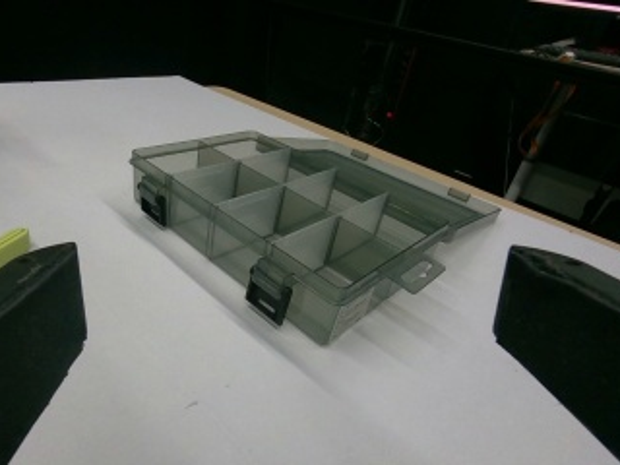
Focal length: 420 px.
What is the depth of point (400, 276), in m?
0.233
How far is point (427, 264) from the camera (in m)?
0.276
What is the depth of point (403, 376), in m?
0.217
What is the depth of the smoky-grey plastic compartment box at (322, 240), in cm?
28.4
